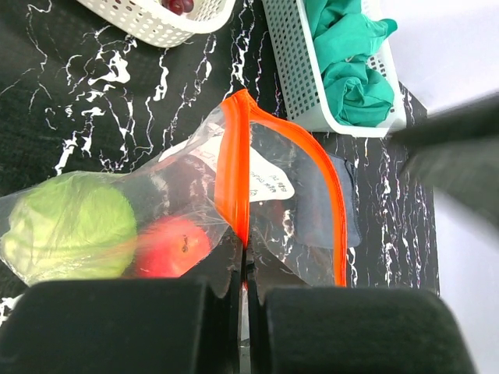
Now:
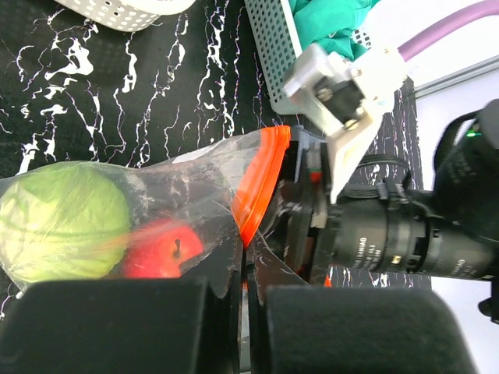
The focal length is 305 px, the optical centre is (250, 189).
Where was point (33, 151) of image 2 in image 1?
[72, 146]
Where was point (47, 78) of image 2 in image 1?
[90, 83]
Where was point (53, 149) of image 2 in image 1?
[89, 146]
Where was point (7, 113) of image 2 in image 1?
[54, 111]
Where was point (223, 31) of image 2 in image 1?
[247, 52]
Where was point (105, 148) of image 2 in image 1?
[134, 149]
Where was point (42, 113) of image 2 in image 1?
[83, 113]
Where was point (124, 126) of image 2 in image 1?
[152, 131]
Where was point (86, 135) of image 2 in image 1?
[119, 136]
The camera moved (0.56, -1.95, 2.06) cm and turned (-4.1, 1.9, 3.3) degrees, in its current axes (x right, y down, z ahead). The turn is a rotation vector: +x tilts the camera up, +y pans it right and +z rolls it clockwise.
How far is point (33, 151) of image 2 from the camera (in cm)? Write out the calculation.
Match in image 1: (72, 146)
Lens distortion: small
Without the rotation = (72, 146) rotated by (4.1, -1.9, -3.3) degrees = (53, 133)
Disparity in x = 53 - 33 = 20 px
Pixels from centre = 53 - 250 = -197 px
Depth = (focal length * move right - pixels from centre * move ahead) / disparity = (305 * 0.56 - (-197) * 2.06) / 20 = (170.8 - (-405.82)) / 20 = 576.62 / 20 = 28.8 cm
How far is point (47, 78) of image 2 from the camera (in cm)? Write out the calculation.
Match in image 1: (90, 83)
Lens distortion: small
Without the rotation = (90, 83) rotated by (4.1, -1.9, -3.3) degrees = (65, 66)
Disparity in x = 65 - 47 = 18 px
Pixels from centre = 65 - 250 = -185 px
Depth = (focal length * move right - pixels from centre * move ahead) / disparity = (305 * 0.56 - (-185) * 2.06) / 18 = (170.8 - (-381.1)) / 18 = 551.9 / 18 = 30.7 cm
